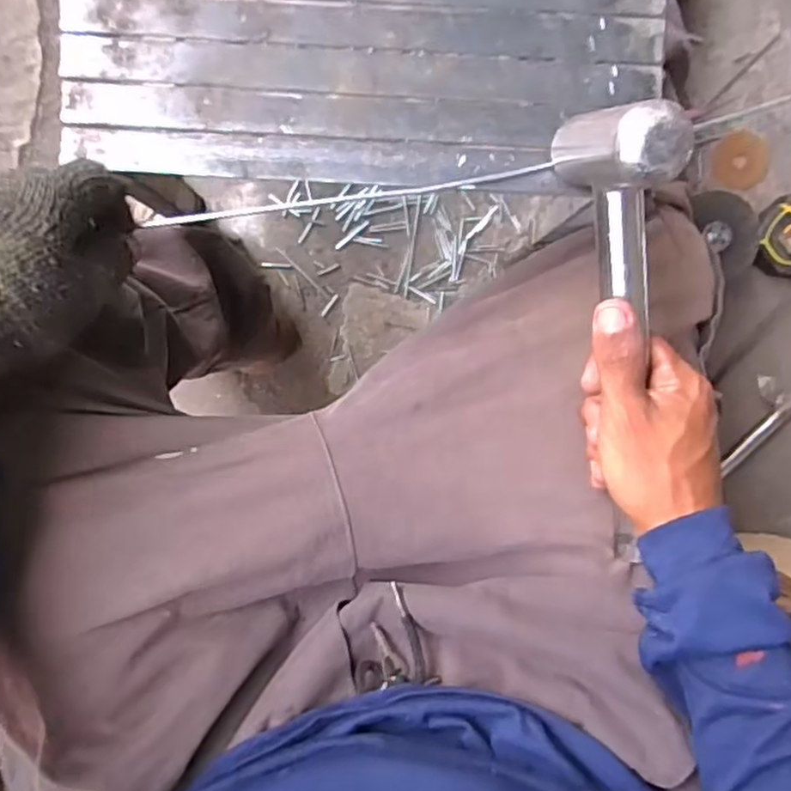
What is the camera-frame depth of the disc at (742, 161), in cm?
78.3
